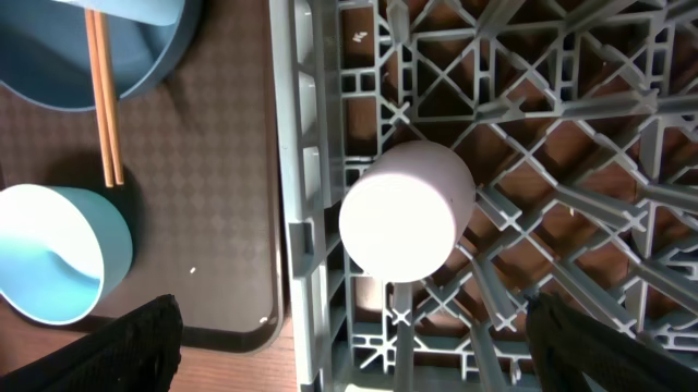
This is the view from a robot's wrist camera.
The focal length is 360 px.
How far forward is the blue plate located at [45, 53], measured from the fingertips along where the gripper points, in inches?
Around 9.4 inches
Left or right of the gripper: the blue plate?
Left
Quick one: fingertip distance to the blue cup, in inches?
Around 14.1 inches
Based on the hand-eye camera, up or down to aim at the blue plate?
Up
